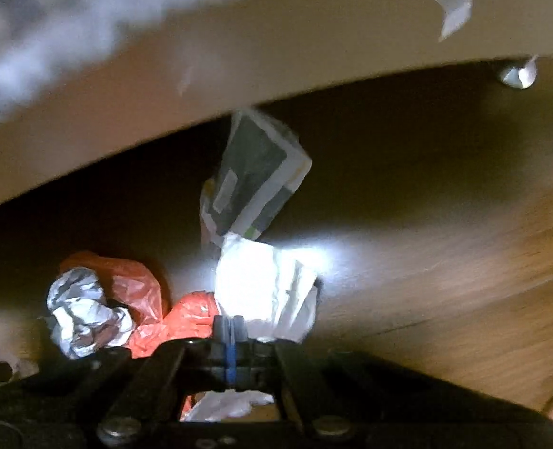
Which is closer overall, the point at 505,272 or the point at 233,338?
the point at 233,338

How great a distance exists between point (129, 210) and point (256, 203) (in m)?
0.14

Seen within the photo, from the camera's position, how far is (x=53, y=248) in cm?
35.4

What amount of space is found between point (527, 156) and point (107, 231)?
457 millimetres

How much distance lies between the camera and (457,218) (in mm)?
307

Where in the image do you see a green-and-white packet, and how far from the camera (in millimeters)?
(254,174), 306 millimeters

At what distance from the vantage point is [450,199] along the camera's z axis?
0.31 metres

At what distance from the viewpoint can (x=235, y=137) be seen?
290 millimetres

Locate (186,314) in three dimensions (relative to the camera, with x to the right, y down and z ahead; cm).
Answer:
(-7.8, 7.9, 29.9)

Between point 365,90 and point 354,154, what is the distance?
0.232 feet

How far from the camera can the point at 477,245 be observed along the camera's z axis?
11.83 inches

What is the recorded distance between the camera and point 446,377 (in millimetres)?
285

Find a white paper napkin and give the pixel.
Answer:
(264, 292)

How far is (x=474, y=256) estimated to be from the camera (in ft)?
0.98

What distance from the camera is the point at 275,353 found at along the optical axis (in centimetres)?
9.8

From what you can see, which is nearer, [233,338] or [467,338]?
[233,338]

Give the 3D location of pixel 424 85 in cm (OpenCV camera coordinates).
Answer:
(15.7, -14.3, 32.7)

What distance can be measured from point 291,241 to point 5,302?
374 mm
